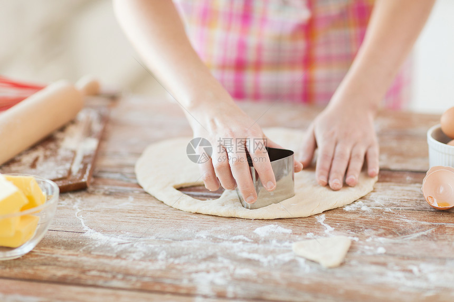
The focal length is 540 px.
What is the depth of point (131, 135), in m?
0.955
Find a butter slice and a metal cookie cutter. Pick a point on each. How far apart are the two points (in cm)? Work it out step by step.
Butter slice: pixel (28, 190), depth ≈ 60.2 cm
Metal cookie cutter: pixel (281, 178), depth ≈ 69.5 cm
Offset across the image ≈ 29.2 cm
Depth offset = 69.5 − 60.2 = 9.3 cm
Distance = √(offset across the image² + depth offset²) = √(29.2² + 9.3²) = 30.6 cm
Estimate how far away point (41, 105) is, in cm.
87.1
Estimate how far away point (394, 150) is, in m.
0.877
